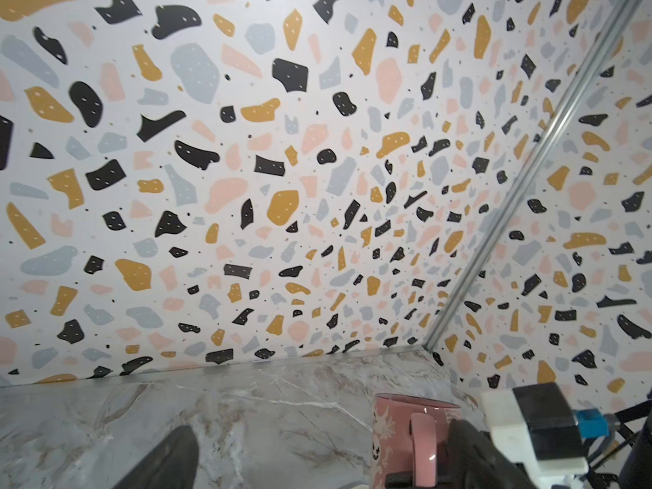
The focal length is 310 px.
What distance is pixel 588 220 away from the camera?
73.0 centimetres

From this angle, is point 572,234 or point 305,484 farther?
point 572,234

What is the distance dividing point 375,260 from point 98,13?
0.584 metres

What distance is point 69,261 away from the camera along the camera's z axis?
1.380ft

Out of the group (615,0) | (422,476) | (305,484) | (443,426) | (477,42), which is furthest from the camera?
(615,0)

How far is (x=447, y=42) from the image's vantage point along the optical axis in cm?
55.9

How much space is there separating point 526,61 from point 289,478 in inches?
34.18

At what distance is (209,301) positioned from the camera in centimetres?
55.7

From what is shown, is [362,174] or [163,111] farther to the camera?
[362,174]

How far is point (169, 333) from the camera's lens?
1.793 feet

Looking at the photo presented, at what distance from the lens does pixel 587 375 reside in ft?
2.244

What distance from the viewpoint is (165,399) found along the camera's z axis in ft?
1.652

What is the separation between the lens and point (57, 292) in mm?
430

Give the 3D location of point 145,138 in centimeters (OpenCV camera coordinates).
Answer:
(-23.3, -12.6, 40.3)

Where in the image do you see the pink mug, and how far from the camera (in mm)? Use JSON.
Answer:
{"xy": [393, 453], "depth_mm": 263}

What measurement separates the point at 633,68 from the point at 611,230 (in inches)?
12.84

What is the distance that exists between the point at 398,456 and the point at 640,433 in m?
0.166

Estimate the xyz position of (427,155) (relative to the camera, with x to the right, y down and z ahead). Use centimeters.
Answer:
(20.9, -16.8, 65.1)
